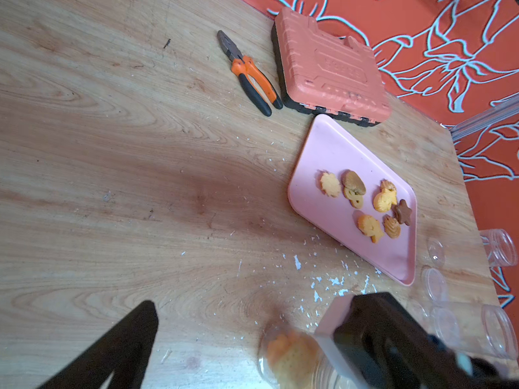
<question>Would the gripper fingertips undershoot the pink tray seen at (x=333, y=153) given a forward move of 0.15 m? Write 1 for yes and 0 for no.</question>
<answer>1</answer>
<question>Which sideways direction, as seen in the image, moves the gripper away from the orange tool case seen at (x=329, y=76)?</question>
<answer>left</answer>
<question>The pink tray seen at (x=333, y=153) won't move. To reach it, does the orange tool case seen at (x=329, y=76) go up or down in the image?</question>
<answer>down</answer>
